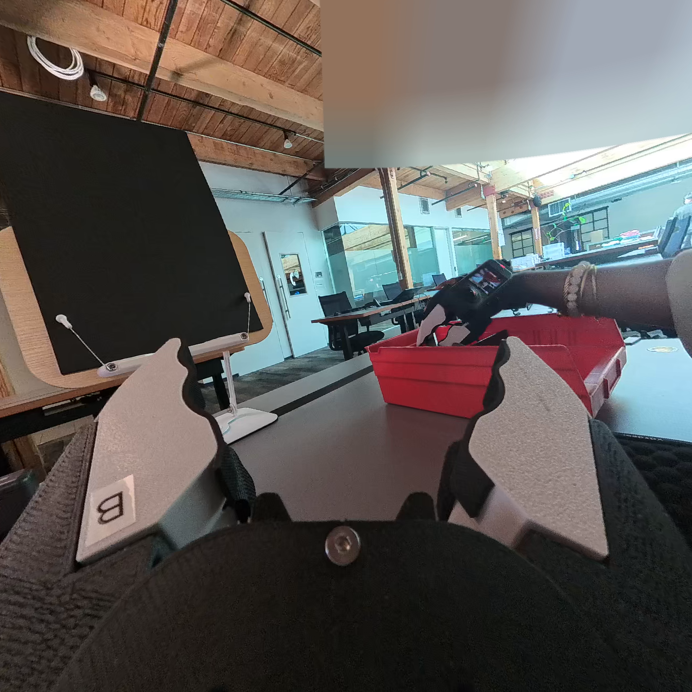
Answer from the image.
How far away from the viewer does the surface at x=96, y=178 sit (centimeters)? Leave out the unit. 46
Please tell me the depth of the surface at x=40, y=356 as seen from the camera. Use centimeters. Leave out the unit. 37
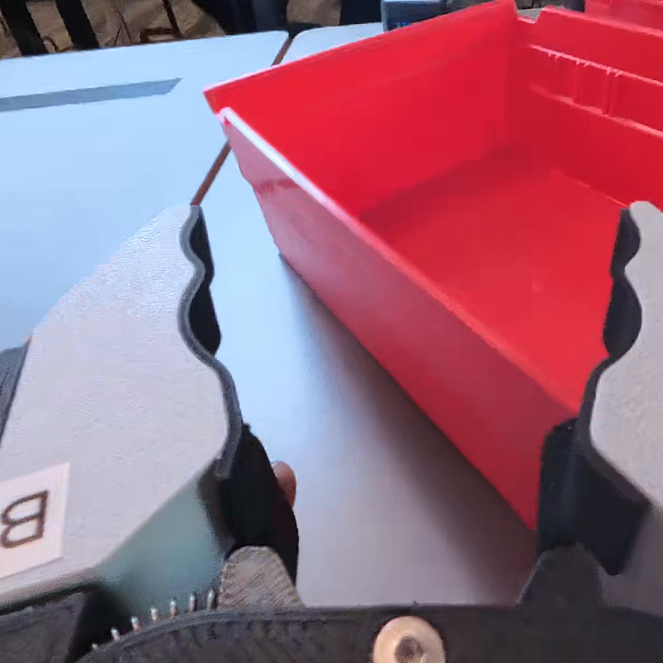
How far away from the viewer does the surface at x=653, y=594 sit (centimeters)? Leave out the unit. 7
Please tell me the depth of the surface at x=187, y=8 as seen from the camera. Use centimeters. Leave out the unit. 312
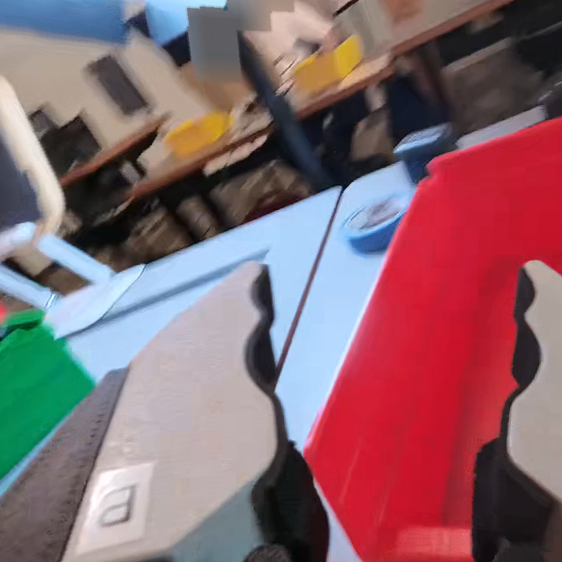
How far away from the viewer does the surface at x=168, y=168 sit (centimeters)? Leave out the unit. 218
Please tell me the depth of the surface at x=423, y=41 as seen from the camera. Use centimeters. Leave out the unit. 157
